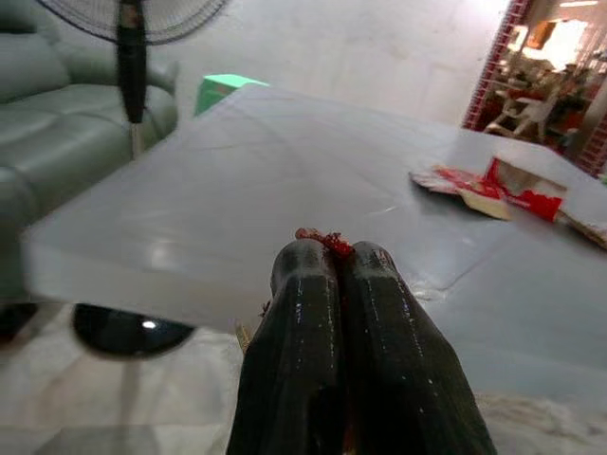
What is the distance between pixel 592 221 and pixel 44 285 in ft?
2.183

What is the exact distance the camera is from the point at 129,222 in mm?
323

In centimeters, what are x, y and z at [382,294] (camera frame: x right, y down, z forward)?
(1.4, 1.2, 7.0)

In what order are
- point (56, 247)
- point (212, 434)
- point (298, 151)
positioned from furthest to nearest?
point (212, 434), point (298, 151), point (56, 247)

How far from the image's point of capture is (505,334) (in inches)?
11.33

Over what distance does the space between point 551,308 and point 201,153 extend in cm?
41.5

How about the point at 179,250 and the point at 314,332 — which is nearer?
the point at 314,332

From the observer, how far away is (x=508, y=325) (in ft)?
0.977

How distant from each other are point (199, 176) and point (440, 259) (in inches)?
10.56

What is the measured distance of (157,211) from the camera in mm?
345

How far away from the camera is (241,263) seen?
30.2 cm

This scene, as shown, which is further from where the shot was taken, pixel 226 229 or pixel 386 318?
pixel 226 229

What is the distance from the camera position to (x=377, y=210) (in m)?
0.432

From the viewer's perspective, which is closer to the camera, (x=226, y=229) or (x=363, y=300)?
(x=363, y=300)

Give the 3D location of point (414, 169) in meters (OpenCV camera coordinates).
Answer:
(0.169, -0.090, 0.599)

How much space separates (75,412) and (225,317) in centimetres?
86.6

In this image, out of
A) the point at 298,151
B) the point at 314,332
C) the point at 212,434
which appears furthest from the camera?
the point at 212,434

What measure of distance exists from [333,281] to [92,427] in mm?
1025

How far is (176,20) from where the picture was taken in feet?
2.479

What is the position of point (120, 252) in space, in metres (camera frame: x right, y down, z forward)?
(-0.139, 0.019, 0.286)

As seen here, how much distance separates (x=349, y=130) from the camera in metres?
0.749

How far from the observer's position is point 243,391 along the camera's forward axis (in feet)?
0.203

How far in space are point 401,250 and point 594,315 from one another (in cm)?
17.0
